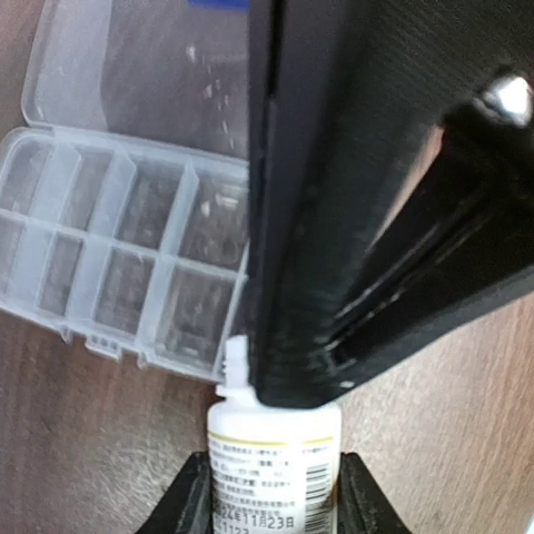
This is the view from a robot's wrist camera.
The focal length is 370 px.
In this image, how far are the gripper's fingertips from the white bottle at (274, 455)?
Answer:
about 26 mm
